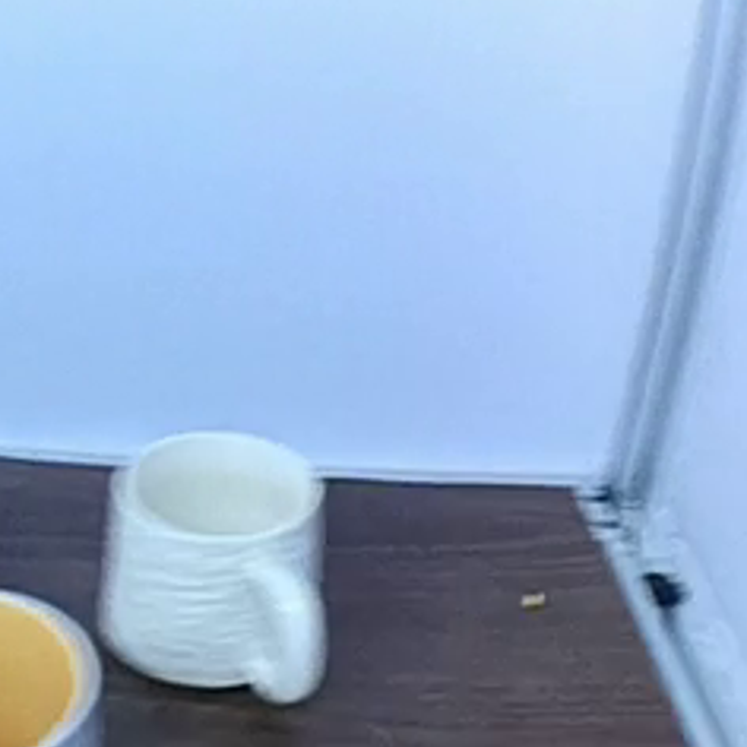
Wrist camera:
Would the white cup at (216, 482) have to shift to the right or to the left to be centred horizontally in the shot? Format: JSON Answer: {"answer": "right"}
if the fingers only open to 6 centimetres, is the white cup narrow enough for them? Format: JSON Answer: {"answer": false}
